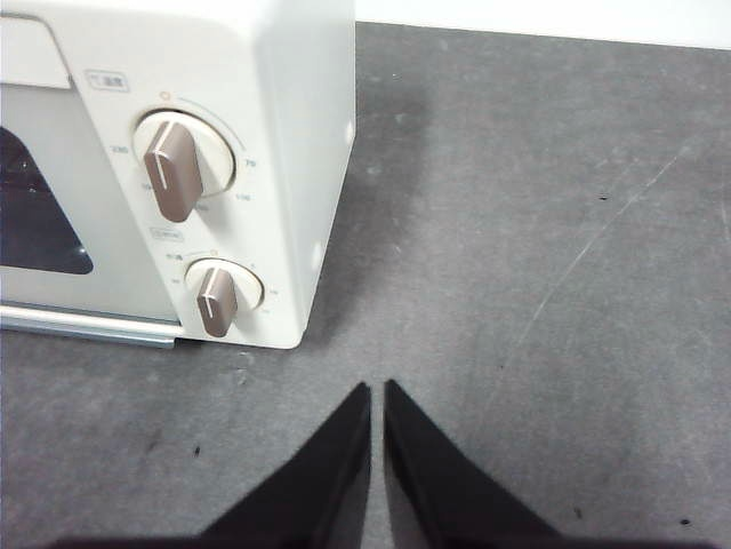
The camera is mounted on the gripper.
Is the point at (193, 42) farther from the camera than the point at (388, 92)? No
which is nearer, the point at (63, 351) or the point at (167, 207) point at (167, 207)
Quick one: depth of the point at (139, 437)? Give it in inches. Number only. 10.8
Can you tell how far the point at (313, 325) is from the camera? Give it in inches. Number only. 12.8
